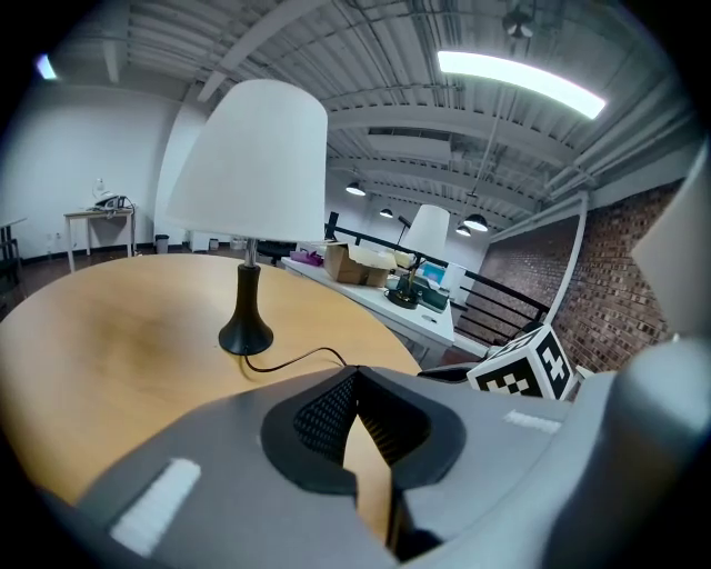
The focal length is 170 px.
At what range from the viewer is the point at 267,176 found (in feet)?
0.418

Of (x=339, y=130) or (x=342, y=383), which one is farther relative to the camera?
(x=339, y=130)

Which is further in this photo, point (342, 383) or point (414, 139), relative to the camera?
point (414, 139)

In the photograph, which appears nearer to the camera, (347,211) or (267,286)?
(267,286)

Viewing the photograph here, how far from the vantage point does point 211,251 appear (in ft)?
8.728

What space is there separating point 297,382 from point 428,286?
753mm

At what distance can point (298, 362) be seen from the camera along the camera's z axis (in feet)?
0.851

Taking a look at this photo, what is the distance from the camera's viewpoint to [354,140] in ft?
10.014

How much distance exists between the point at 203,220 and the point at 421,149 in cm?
323.0

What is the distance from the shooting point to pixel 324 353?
0.982ft

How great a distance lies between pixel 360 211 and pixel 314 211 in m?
5.219

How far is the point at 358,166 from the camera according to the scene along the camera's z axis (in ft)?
13.015

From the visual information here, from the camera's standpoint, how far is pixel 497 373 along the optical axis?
4.37 inches

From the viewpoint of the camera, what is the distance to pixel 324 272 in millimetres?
757

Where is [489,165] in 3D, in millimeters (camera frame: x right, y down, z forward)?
(2234, -1939, 1977)

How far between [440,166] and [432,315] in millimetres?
3863

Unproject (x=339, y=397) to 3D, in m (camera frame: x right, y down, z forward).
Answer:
(-0.008, 0.064, 0.082)

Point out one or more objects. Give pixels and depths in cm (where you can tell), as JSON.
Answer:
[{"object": "cord", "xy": [301, 357]}, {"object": "table", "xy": [112, 335]}, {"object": "lamp", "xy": [247, 168], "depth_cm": 11.6}]
